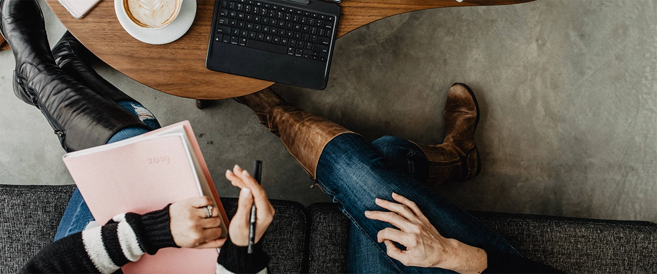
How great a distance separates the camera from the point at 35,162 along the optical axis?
60.5 inches

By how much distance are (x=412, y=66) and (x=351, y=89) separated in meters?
0.32

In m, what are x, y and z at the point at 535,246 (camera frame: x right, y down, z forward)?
(0.68, 0.36, 1.14)

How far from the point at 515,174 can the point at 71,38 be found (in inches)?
79.7

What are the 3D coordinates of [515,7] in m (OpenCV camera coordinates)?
(0.92, -0.63, 1.70)

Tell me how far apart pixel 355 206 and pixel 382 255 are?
196mm

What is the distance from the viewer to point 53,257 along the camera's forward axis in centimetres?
83

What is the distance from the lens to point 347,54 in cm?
165

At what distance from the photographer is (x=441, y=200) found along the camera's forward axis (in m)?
1.07

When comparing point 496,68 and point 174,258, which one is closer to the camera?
point 174,258

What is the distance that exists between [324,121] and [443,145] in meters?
0.61

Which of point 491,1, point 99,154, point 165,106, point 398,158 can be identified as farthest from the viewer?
point 165,106

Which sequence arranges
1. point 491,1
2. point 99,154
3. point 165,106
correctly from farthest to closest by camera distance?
point 165,106
point 491,1
point 99,154

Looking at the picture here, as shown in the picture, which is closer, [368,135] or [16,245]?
[16,245]

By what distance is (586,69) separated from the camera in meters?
1.70

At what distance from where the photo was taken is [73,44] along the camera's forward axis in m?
1.37

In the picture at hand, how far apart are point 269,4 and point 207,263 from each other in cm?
71

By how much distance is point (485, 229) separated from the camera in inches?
41.3

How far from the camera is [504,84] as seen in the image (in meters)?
1.69

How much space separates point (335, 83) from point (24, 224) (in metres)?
1.24

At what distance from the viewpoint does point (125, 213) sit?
2.87 feet

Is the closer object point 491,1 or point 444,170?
point 491,1

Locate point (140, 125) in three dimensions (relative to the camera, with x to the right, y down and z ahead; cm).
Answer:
(-57, -4, 106)
